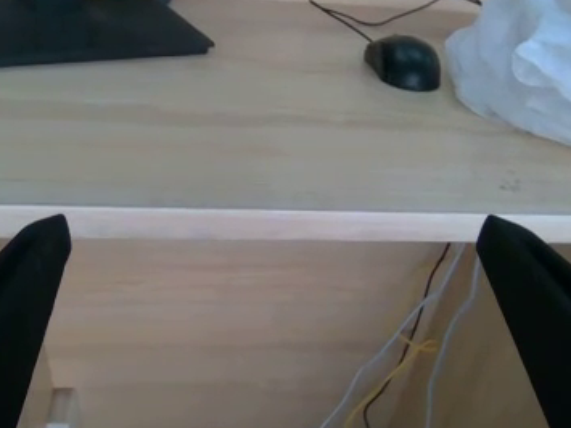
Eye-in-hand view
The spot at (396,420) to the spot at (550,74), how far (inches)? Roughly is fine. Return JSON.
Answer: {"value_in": 38}
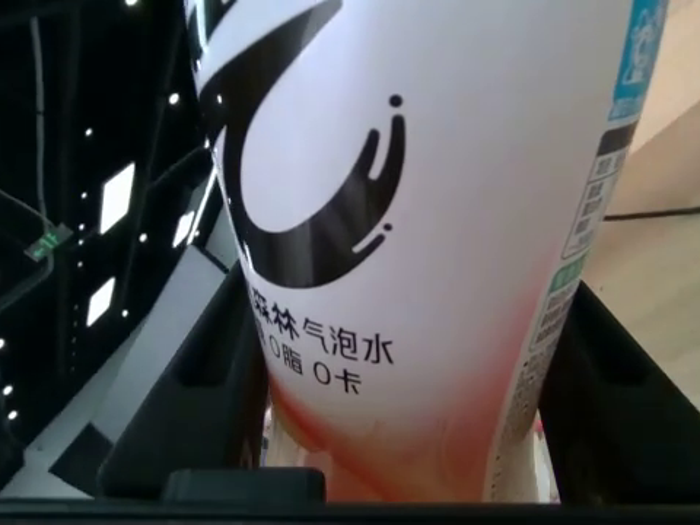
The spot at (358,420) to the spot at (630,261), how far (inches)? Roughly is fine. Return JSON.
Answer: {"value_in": 15}
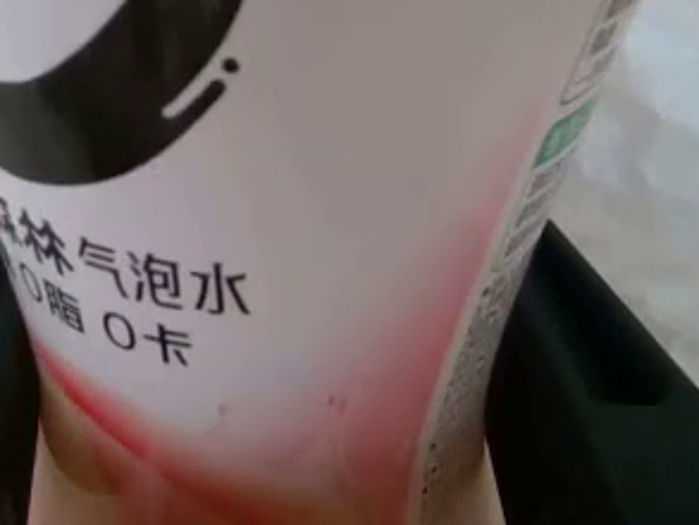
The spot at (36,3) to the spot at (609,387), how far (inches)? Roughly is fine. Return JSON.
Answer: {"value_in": 3}
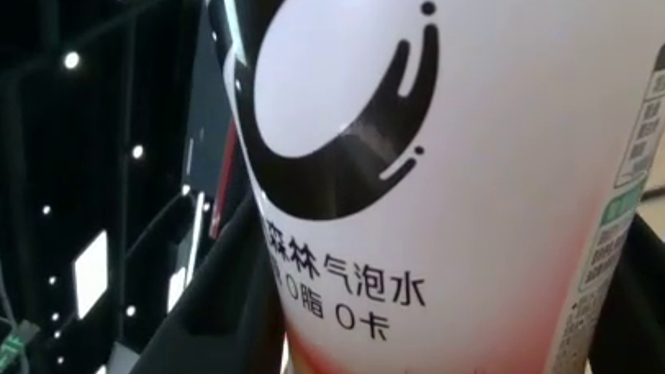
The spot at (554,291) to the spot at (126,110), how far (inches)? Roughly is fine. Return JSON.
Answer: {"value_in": 165}
